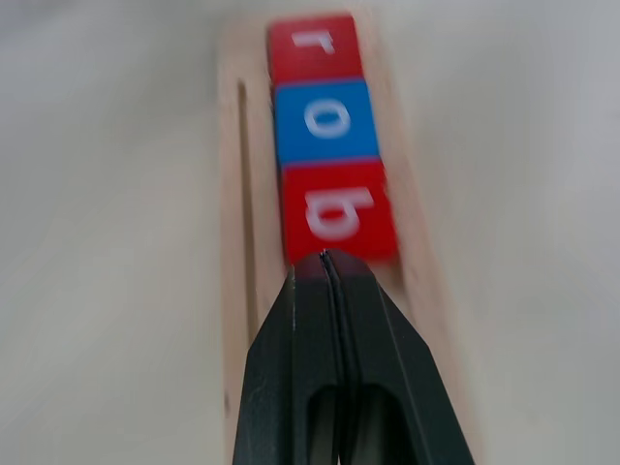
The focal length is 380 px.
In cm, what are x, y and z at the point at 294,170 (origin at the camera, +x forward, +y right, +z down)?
(11.3, -0.3, -1.8)

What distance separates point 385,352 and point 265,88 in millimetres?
108

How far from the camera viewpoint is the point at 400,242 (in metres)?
0.12

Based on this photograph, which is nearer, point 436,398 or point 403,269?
point 436,398

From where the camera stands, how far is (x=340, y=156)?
0.377 feet

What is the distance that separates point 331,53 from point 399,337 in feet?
0.34

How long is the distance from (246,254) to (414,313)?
52mm

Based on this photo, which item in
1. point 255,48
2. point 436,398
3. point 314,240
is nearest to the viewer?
point 436,398

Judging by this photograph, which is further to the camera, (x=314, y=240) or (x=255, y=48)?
(x=255, y=48)

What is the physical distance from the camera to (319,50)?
131mm

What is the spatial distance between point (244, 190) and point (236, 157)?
13 millimetres

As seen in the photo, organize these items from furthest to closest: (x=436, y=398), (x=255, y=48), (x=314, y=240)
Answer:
(x=255, y=48)
(x=314, y=240)
(x=436, y=398)

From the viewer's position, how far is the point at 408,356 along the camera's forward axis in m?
0.06

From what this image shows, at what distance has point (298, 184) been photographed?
0.366 feet

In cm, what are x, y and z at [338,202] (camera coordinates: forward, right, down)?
(10.9, 1.0, -0.8)

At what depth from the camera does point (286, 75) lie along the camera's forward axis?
127 millimetres

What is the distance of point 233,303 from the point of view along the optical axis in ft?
0.37

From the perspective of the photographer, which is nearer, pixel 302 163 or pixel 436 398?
pixel 436 398

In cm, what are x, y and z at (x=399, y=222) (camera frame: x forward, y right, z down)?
(11.9, 3.0, -0.3)

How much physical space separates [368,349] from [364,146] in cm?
7.2

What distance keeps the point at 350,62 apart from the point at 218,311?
9.3 cm

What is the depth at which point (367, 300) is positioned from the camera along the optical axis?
2.71 inches

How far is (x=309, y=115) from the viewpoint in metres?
0.12
